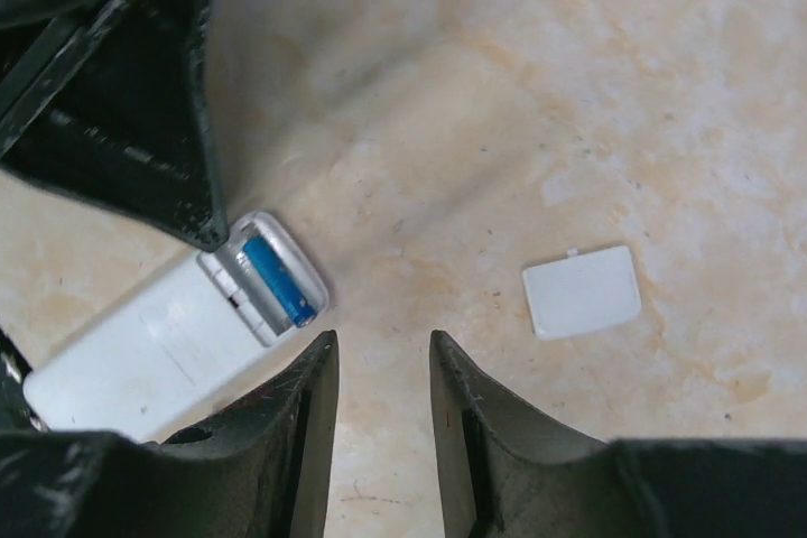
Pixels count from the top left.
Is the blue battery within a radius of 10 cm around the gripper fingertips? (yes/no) Yes.
